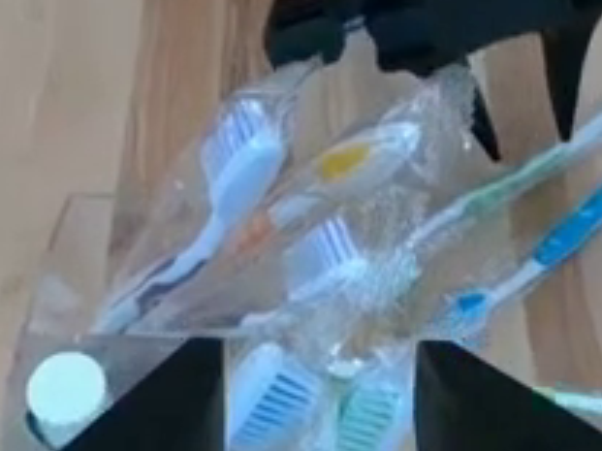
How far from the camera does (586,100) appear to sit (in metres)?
0.462

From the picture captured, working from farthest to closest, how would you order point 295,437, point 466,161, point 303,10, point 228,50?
1. point 228,50
2. point 466,161
3. point 303,10
4. point 295,437

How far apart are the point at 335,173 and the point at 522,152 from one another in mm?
234

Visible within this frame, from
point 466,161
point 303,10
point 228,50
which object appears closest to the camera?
point 303,10

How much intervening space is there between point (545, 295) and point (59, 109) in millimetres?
236

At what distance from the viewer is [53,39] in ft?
1.545

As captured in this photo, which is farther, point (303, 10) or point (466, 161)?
point (466, 161)

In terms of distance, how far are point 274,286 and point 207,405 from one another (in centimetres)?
12.6

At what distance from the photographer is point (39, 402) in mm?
260

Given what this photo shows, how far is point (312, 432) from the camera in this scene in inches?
6.80

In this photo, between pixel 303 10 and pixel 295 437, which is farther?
pixel 303 10

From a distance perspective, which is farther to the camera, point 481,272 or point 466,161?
point 466,161

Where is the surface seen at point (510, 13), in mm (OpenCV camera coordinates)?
(69, -71, 321)

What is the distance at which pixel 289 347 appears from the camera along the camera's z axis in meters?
0.185

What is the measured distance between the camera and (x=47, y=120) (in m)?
0.440

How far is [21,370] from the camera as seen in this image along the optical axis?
36.5 cm

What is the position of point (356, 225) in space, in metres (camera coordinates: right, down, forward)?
(0.012, 0.000, 0.211)

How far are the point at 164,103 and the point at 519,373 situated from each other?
0.204 metres

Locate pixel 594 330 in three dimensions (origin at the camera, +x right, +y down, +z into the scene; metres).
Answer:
(0.117, 0.042, 0.388)

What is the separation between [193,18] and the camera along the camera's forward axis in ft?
1.586

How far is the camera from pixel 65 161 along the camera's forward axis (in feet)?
1.396

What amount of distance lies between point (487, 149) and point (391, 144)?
217mm

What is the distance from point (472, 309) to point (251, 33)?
7.27 inches
